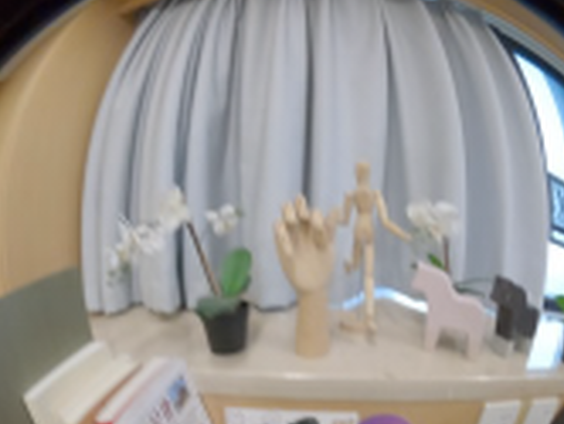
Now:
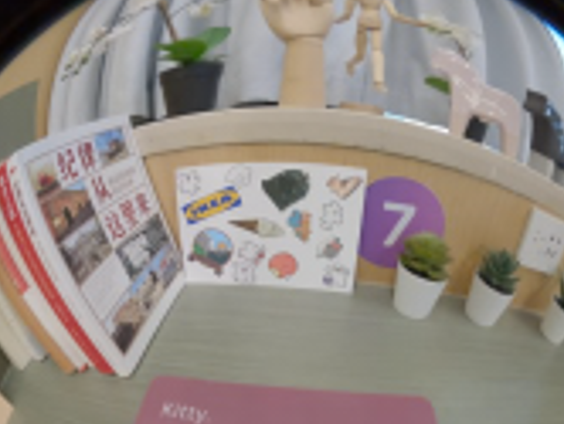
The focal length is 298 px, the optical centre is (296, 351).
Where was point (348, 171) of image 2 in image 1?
[345, 415]
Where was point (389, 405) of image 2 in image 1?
out of view
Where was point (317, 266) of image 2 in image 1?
out of view
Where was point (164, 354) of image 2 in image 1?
out of view
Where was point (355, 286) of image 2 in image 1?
out of view
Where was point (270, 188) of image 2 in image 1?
out of view
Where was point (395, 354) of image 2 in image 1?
out of view
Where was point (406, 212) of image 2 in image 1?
out of view
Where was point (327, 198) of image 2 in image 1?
out of view
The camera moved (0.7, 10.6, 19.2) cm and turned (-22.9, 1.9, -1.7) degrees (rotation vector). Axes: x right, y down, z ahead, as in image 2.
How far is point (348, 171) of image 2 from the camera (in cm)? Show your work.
Same point in image 1: (345, 415)
Lens distortion: too large to triangulate
Estimated depth ≈ 26.6 cm
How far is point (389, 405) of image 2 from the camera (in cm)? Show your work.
Same point in image 1: out of view, so can't triangulate
Estimated depth ≈ 25.0 cm
